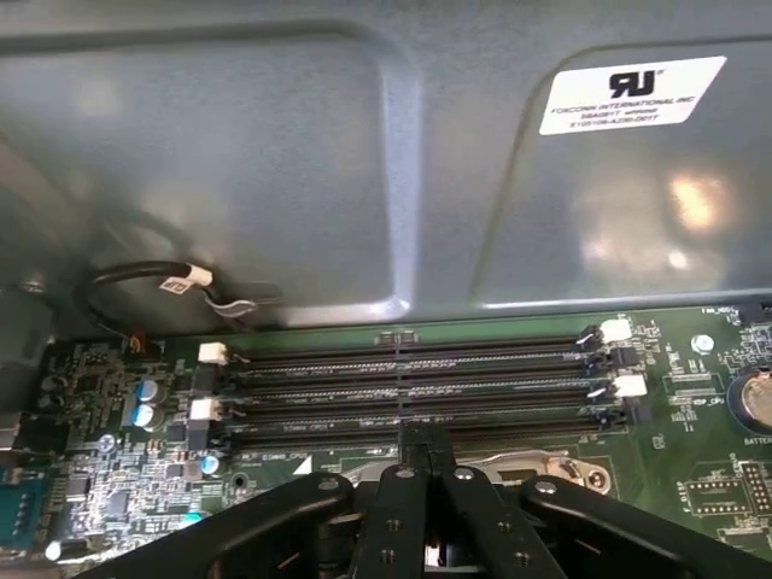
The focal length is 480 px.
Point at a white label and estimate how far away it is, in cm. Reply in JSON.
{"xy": [653, 93], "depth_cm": 9.0}
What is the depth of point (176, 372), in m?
0.186
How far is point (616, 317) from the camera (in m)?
0.187
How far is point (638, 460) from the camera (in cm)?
16.8
